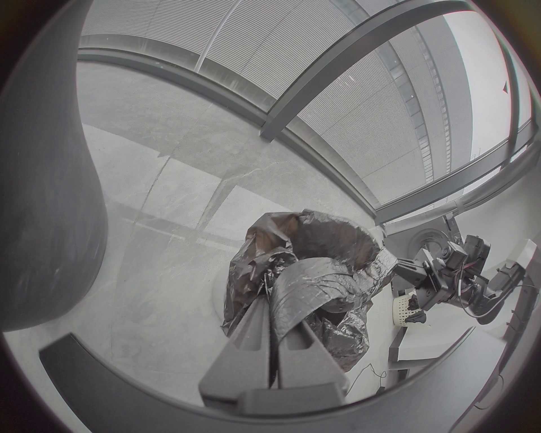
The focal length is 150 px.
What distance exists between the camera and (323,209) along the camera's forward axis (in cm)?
66.1

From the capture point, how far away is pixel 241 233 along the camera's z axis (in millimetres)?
361

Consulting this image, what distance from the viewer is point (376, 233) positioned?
48.98 inches

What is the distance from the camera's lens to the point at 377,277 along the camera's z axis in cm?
14.4

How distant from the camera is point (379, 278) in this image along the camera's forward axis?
0.470 ft
